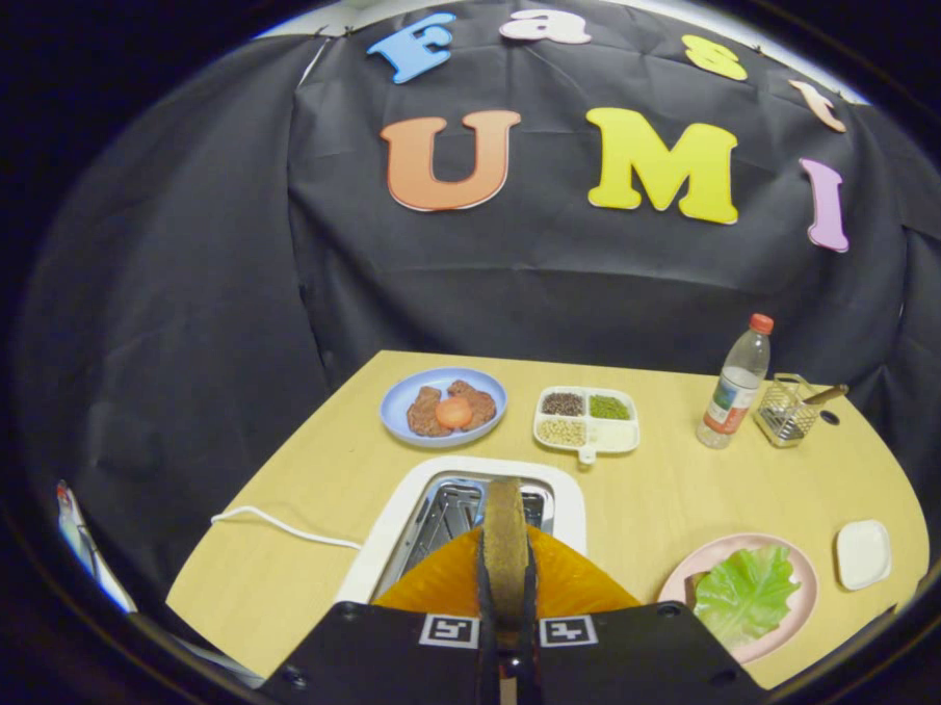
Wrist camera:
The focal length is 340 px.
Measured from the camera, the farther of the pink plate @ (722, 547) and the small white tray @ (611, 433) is the small white tray.
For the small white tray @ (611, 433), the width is one hundred fifty-six millimetres.
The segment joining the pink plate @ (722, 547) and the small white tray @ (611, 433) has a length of two hundred forty-six millimetres.
